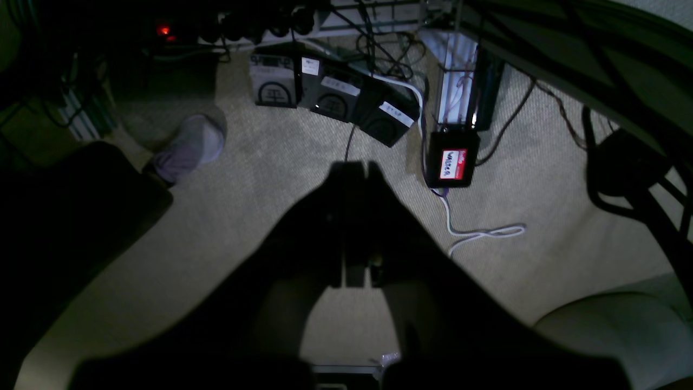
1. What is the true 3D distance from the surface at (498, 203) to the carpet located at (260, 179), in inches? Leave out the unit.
29.0
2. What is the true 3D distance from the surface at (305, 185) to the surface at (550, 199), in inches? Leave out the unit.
29.8
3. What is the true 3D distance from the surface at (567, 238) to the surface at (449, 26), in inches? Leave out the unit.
33.2
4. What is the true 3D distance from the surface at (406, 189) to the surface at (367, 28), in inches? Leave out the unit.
18.4
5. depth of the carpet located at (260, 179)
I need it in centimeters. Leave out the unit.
87.9
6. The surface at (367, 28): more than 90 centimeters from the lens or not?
no
